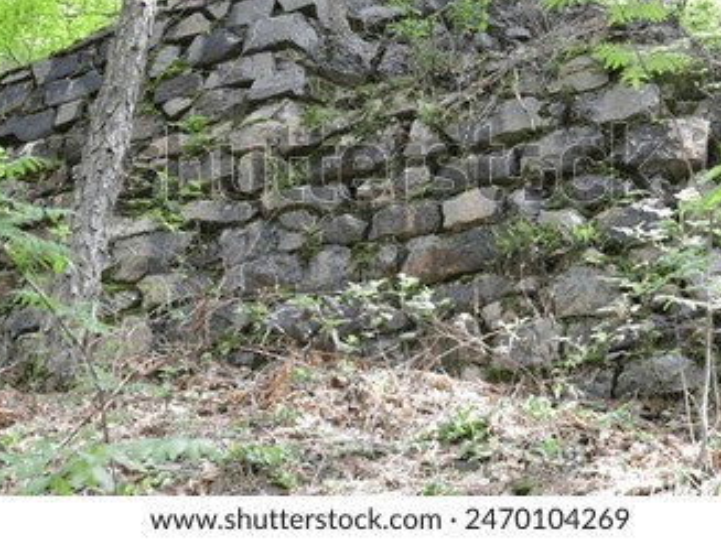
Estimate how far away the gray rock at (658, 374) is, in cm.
376.4
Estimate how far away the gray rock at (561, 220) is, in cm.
434.0
